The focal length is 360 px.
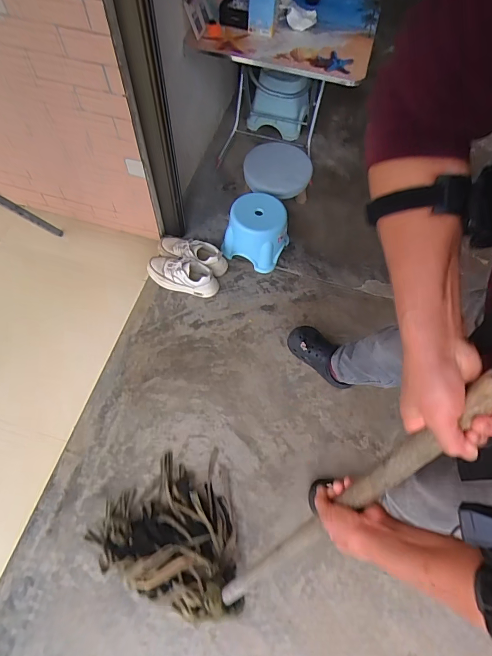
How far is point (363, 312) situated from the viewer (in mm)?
1316

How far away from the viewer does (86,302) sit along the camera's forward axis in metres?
1.261

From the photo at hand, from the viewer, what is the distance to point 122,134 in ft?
3.359

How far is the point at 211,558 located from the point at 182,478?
21.4 cm

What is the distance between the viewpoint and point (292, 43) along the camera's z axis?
119.2cm

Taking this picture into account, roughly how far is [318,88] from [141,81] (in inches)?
29.18

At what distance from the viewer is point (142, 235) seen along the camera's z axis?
1395mm

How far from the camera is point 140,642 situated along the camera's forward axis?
87.9 cm

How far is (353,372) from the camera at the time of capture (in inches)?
39.51

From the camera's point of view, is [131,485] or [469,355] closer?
[469,355]

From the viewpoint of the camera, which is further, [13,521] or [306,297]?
[306,297]

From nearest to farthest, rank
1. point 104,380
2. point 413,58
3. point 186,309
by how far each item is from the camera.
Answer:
point 413,58, point 104,380, point 186,309

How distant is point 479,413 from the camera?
12.20 inches

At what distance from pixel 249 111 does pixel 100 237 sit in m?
0.899

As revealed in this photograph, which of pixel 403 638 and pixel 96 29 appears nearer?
pixel 96 29

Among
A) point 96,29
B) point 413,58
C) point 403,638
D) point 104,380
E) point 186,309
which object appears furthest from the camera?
point 186,309

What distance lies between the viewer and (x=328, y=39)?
119.3cm

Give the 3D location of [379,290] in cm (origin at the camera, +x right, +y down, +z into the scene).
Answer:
(49.2, -13.7, 134.9)

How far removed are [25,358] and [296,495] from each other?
92.5 cm

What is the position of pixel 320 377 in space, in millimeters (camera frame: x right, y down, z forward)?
(244, 162, 1197)

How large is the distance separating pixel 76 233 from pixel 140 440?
827mm

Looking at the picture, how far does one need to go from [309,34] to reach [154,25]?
61.5 cm

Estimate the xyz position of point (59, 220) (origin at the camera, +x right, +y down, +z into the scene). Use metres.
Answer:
(-0.726, -0.421, 1.423)
